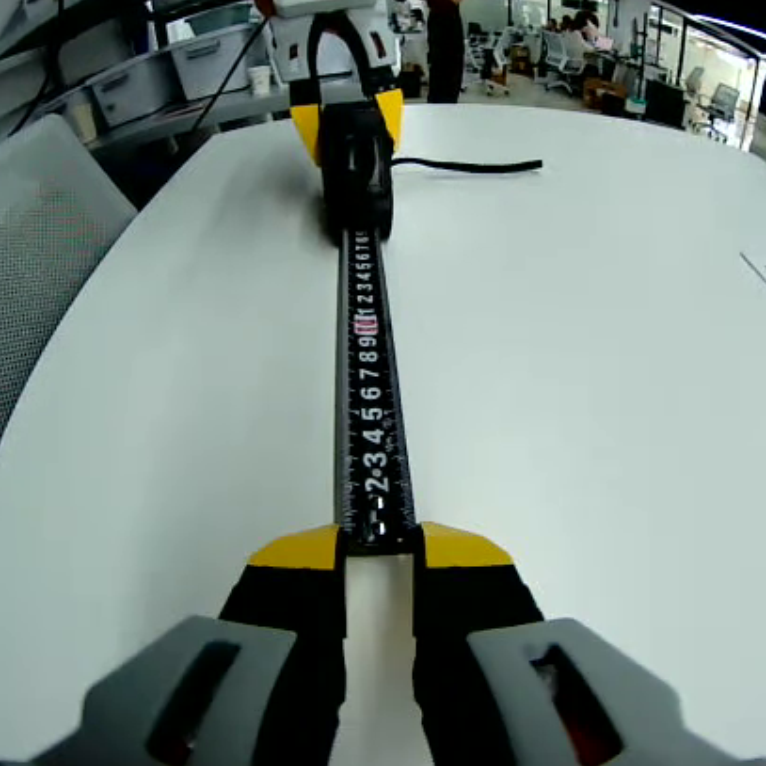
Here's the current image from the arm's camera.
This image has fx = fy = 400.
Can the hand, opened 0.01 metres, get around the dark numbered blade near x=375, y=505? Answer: No
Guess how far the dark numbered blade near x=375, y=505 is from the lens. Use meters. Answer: 0.128
